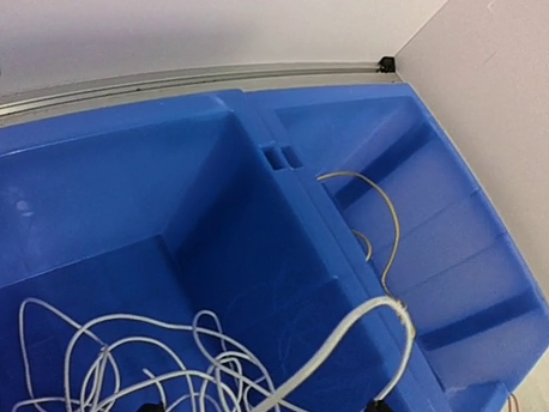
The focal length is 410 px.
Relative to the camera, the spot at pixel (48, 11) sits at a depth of 21.9 cm.
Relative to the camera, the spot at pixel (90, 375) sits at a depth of 17.9 cm.
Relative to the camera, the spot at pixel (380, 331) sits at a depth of 14.2 cm.
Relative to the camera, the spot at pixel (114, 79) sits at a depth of 31.5 cm.
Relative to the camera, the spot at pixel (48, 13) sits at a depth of 22.1 cm.
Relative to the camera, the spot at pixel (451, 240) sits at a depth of 26.6 cm.
